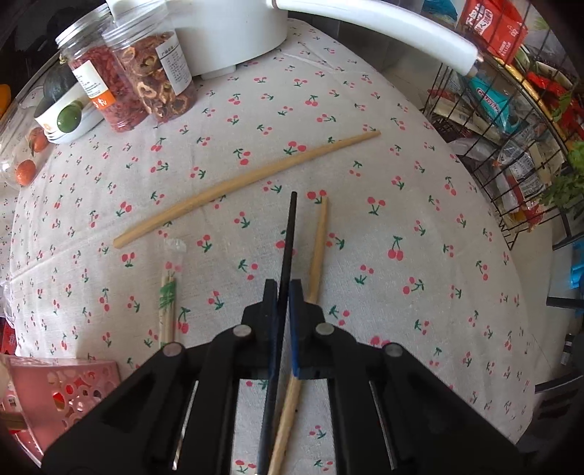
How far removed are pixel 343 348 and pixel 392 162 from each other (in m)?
0.151

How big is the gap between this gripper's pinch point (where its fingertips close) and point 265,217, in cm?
4.8

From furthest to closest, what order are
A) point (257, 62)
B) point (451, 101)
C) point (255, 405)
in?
point (451, 101) > point (257, 62) > point (255, 405)

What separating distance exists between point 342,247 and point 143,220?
14.6cm

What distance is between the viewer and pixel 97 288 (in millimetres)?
131

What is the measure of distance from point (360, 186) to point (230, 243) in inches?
3.92

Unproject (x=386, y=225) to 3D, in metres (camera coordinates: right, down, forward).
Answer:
(0.072, -0.003, 0.144)

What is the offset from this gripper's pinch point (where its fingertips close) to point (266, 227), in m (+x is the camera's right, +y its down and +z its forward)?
(-0.010, -0.037, 0.017)

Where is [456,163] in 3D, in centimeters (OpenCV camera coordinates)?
(16.7, -6.4, 16.0)

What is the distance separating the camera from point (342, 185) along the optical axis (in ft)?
0.512

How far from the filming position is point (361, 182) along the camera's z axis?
0.156 m

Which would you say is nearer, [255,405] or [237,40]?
[255,405]

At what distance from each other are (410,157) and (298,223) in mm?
116

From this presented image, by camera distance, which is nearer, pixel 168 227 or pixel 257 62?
pixel 168 227

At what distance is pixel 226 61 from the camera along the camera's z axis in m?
0.186

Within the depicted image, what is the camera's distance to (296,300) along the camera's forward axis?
10.0cm

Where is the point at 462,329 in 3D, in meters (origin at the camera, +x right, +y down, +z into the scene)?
(0.133, 0.073, 0.113)

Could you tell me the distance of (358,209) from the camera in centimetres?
14.9

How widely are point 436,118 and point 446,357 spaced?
0.345 metres

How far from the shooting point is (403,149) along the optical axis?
0.166m

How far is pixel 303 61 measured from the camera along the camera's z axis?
0.703 feet

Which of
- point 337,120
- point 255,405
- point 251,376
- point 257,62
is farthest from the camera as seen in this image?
point 257,62

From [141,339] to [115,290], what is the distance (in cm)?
4.3

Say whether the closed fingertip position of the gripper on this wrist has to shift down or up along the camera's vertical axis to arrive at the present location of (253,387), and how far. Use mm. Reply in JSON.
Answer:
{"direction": "down", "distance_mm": 60}

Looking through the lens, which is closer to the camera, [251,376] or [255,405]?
[251,376]

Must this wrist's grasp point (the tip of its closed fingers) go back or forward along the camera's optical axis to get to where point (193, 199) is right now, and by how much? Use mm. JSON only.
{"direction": "forward", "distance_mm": 19}

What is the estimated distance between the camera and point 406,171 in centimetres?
15.9
